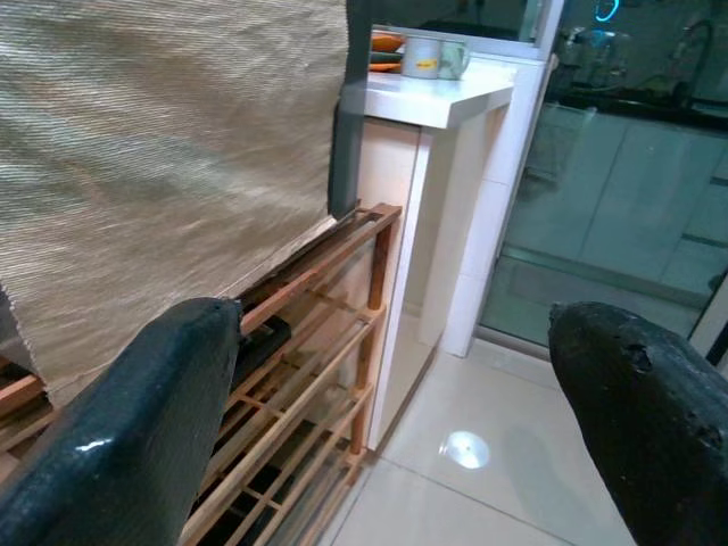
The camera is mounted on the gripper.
the rack at (307, 374) / the cloth at (171, 147) distance: 439 mm
the rack at (307, 374)/the cloth at (171, 147) closer to camera: the cloth
camera-to-spot at pixel (642, 516) distance: 72 mm
camera-to-spot at pixel (493, 234) distance: 1078 mm
sensor-to-spot at pixel (76, 354) distance: 267 mm
range the spot at pixel (493, 234) to the spot at pixel (66, 43): 969 mm
sensor-to-spot at pixel (51, 397) distance: 261 mm
distance from the spot at pixel (642, 516) to the spot at pixel (206, 138): 305 mm
